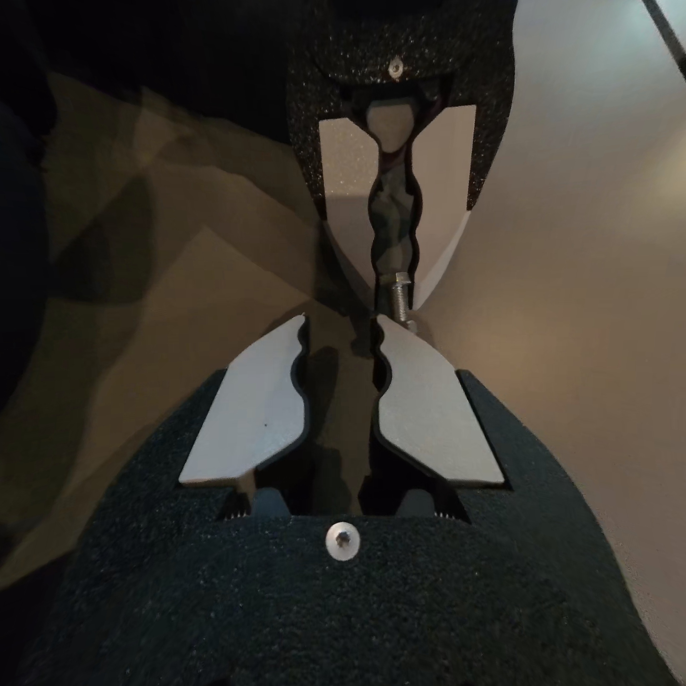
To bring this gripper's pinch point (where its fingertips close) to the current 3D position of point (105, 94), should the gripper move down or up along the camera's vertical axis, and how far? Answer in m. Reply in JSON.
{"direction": "up", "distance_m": 0.159}

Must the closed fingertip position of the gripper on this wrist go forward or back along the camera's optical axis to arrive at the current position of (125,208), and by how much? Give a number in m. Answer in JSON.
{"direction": "forward", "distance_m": 0.033}

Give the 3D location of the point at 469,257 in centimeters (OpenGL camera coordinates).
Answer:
(8.7, 5.9, -19.8)

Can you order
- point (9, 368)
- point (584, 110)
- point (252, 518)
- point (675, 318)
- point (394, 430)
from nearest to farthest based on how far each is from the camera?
point (252, 518) → point (394, 430) → point (9, 368) → point (675, 318) → point (584, 110)

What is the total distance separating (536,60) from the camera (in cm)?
27.1

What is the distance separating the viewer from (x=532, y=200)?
220mm

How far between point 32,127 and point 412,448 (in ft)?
0.890

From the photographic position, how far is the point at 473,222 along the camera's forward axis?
20.7cm

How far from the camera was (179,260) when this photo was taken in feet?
0.560

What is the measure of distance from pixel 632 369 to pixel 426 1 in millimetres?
229

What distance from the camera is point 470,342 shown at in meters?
0.179

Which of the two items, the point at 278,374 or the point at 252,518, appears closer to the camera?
the point at 252,518

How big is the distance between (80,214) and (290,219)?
0.123 m

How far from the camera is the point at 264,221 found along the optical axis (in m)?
0.185

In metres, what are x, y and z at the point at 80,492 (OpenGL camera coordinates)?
(-0.120, -0.069, -0.132)

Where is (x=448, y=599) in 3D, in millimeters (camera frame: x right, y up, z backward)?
(15, -37, -42)

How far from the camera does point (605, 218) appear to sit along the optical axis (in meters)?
0.224

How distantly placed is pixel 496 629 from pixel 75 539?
6.72 inches

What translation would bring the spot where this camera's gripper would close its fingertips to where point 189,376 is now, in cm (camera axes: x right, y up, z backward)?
(-8.1, -2.9, -1.0)

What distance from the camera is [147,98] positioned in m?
0.201

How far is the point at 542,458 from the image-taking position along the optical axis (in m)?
0.065

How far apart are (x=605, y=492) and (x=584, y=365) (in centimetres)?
7.4

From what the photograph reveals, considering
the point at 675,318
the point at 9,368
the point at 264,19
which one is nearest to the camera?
the point at 9,368

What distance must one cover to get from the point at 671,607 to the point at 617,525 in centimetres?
4.3

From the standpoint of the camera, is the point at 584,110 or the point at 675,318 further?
the point at 584,110

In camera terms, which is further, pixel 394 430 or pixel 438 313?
pixel 438 313

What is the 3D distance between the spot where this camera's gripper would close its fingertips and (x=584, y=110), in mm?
316
